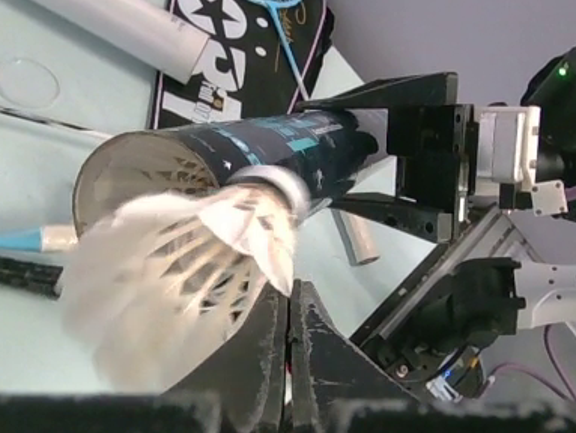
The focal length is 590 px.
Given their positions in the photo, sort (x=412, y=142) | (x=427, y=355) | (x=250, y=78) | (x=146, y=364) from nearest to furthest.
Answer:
(x=146, y=364) < (x=412, y=142) < (x=427, y=355) < (x=250, y=78)

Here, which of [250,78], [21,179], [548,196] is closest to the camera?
[548,196]

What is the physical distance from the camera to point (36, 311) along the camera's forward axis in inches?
20.44

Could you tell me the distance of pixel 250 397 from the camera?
0.249 ft

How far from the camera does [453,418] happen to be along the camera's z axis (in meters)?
0.034

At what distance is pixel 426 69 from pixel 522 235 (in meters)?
0.309

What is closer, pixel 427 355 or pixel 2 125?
pixel 2 125

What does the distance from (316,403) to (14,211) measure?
54.5 centimetres

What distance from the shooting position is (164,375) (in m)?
0.154

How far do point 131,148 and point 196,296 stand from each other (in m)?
0.078

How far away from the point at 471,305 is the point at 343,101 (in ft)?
1.034

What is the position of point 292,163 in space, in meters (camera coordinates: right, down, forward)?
(0.002, -0.025, 0.278)

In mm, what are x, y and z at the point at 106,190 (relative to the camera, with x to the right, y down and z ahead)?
(-67, -10, 218)

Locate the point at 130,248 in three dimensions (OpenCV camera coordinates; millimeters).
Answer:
(-44, 9, 166)

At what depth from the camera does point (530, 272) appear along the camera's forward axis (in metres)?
0.628

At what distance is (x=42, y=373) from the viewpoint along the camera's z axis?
0.499 meters

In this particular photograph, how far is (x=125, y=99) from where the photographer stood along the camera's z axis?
0.676 m

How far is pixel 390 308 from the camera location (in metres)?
0.735

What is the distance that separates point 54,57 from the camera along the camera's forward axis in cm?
65.2

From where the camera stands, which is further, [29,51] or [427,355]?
[427,355]

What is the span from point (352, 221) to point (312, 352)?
65.4cm

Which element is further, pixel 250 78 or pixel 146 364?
pixel 250 78

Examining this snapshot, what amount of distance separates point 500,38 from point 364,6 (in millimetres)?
230
